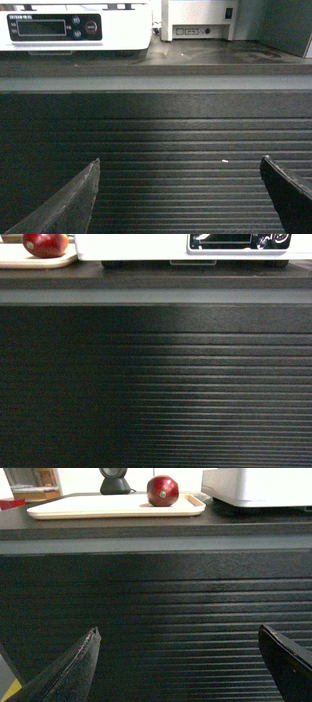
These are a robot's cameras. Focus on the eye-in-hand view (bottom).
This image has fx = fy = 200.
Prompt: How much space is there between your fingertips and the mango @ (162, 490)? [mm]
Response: 308

